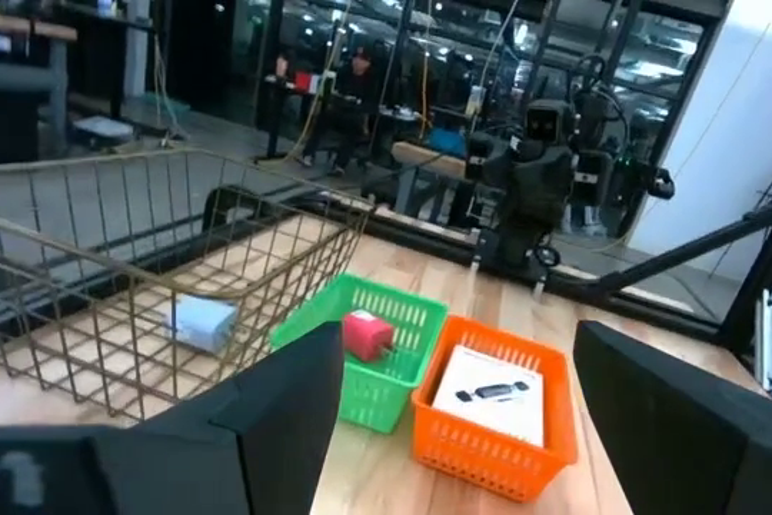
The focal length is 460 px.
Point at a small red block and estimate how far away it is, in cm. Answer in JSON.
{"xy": [366, 329], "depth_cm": 42.8}
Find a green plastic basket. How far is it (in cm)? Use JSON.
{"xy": [379, 384], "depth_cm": 32.8}
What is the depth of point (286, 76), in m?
4.389
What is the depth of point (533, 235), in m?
0.737
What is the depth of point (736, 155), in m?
3.976
